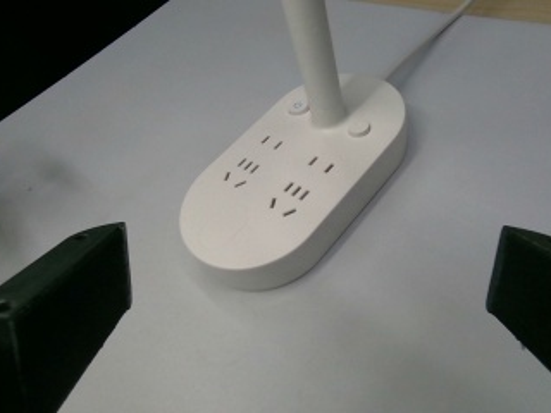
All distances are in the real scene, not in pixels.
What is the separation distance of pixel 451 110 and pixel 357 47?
12.4 centimetres

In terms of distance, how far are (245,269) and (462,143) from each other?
167 millimetres

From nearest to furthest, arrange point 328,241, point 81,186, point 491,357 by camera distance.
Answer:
1. point 491,357
2. point 328,241
3. point 81,186

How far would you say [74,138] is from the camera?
1.329 feet

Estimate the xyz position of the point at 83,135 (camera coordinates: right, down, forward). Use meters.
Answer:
(-0.210, -0.078, 0.404)

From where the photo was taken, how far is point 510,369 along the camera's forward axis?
0.17m

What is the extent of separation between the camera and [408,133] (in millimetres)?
271

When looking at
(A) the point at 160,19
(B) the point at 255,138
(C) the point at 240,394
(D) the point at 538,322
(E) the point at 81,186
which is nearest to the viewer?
(D) the point at 538,322

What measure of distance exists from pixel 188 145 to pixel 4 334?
0.29m

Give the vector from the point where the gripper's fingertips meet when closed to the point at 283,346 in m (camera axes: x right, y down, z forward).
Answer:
(-0.003, 0.071, 0.094)

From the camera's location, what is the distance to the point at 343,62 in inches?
13.55

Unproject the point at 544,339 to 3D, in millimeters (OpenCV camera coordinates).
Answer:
(56, 28, 78)

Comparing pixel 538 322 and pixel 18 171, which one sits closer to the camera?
pixel 538 322

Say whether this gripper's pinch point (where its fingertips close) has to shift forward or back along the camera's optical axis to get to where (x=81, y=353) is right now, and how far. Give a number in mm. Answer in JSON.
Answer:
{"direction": "back", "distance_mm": 41}

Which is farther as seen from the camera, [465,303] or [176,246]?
[176,246]

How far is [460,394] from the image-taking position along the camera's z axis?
0.555 ft

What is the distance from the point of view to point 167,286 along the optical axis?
0.829ft

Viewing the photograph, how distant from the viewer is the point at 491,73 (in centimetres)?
28.2

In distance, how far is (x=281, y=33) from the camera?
0.41 meters

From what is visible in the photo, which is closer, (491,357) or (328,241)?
(491,357)

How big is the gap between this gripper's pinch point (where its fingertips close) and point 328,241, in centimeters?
11.7

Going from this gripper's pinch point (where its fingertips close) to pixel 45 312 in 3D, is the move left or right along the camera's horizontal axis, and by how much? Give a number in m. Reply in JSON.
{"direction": "left", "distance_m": 0.046}

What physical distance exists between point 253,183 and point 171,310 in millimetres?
98

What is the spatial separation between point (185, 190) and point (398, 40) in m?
0.23

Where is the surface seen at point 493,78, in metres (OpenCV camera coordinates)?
(0.162, -0.096, 0.279)

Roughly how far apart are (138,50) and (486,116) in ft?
1.41

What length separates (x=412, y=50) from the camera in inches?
12.47
